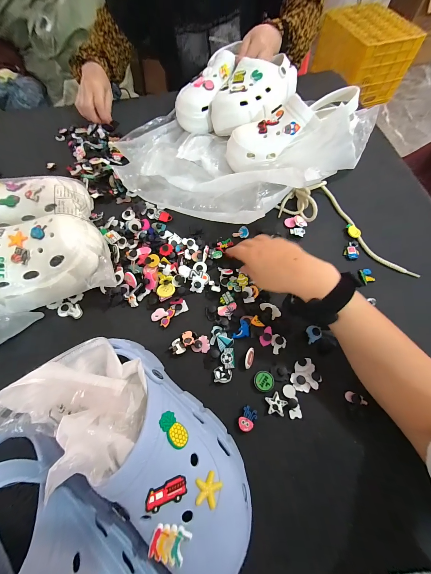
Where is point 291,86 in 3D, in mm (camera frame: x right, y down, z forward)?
(173, -455, 504)

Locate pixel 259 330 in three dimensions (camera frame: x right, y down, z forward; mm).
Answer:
(66, 65, 336)

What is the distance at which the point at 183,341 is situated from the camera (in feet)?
1.08

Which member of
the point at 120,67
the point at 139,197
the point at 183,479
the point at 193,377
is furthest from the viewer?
the point at 120,67

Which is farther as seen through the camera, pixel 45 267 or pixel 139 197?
pixel 139 197

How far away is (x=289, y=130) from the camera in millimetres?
393

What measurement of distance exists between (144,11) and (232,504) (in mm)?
1225

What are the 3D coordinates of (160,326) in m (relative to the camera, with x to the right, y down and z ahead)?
(-0.087, 0.063, 0.350)

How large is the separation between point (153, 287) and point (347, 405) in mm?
331

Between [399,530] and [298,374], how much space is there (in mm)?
182

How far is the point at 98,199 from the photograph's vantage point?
470 millimetres

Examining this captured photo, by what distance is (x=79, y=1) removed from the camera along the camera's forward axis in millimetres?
1207

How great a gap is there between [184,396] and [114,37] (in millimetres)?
963

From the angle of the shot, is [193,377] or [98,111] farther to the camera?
[98,111]

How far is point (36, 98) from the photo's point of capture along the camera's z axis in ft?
5.99

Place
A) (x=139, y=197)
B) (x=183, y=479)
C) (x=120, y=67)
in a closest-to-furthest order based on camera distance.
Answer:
(x=183, y=479), (x=139, y=197), (x=120, y=67)

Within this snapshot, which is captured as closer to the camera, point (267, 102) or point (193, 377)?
point (193, 377)

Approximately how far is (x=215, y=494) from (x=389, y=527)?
0.21 metres

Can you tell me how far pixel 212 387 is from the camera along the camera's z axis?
313mm

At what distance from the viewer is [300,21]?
0.54m

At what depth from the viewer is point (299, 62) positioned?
597 millimetres

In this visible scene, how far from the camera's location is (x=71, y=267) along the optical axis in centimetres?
33.7

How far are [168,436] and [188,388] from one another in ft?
0.33
